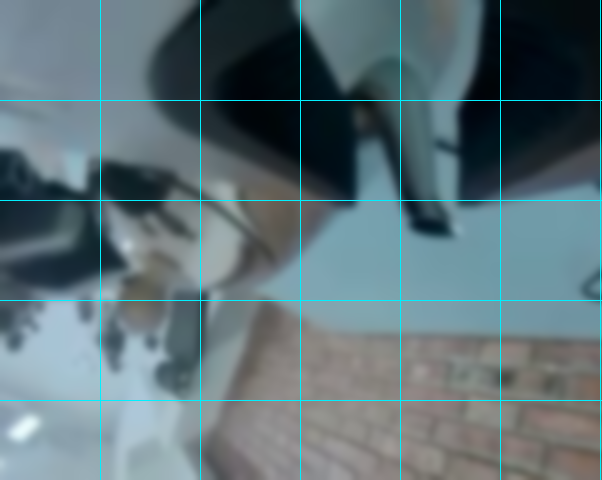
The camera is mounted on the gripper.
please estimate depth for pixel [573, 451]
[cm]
Looking through the camera, pixel [573, 451] is about 29.8 cm away.
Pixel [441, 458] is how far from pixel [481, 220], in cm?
The actual distance between pixel [481, 220] and pixel [441, 458] is close to 43.7 cm.
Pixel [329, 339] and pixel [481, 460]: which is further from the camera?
Comparing pixel [481, 460] and pixel [329, 339], the more distant object is pixel [329, 339].
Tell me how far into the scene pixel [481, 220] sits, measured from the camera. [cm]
The distance from the camera to pixel [481, 220] is 33.0 cm.
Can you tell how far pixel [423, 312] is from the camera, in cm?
The distance from the camera to pixel [423, 312] is 60.0 cm.
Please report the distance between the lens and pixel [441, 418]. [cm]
Pixel [441, 418] has a depth from the camera of 52.9 cm.
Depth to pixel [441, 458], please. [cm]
In camera coordinates, pixel [441, 458] has a depth of 47.5 cm.
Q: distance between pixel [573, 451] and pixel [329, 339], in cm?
distance from pixel [573, 451] to pixel [329, 339] is roughly 80.5 cm
